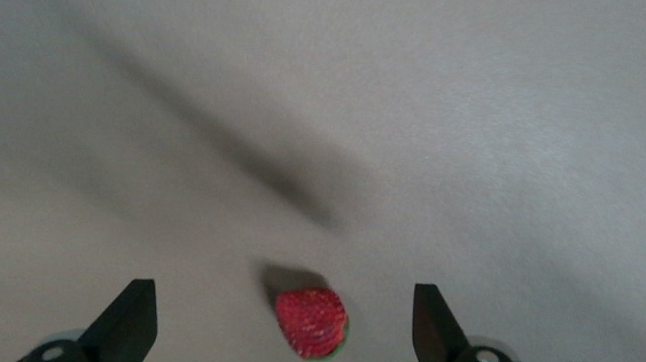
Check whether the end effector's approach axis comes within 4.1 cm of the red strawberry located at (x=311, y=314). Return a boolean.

true

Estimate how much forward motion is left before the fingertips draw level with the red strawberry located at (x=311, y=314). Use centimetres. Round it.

4 cm

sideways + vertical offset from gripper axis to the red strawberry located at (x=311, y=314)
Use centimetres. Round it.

right by 1 cm; down by 2 cm

